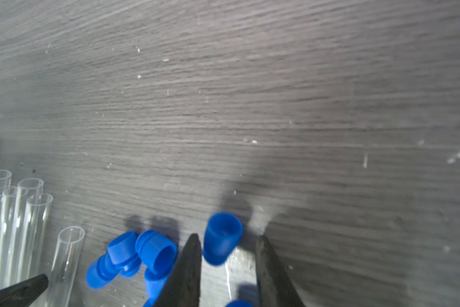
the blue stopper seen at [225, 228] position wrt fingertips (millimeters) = 5 to the left, 9 up, 0 back
